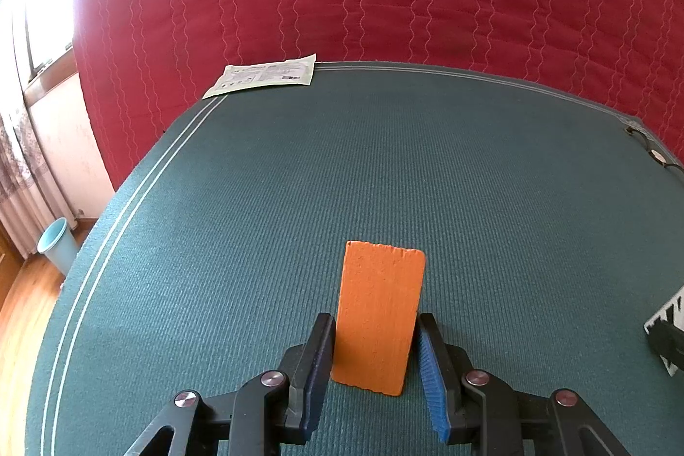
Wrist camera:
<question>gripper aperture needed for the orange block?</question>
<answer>2.8 centimeters</answer>
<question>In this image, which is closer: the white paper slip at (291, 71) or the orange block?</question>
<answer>The orange block</answer>
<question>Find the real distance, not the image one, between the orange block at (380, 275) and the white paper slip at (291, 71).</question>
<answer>34.7 centimeters</answer>
